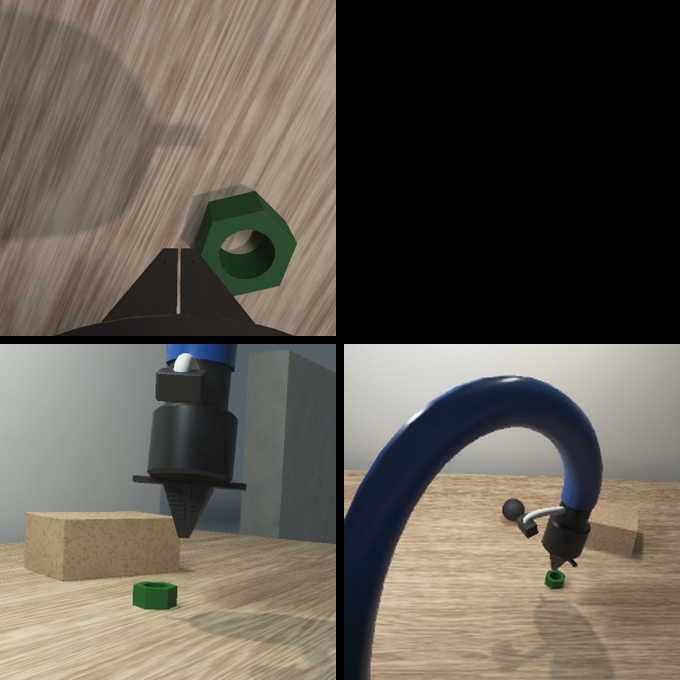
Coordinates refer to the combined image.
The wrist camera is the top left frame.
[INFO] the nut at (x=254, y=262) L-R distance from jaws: right 3.4 centimetres
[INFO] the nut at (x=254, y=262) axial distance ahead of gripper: 5.6 centimetres
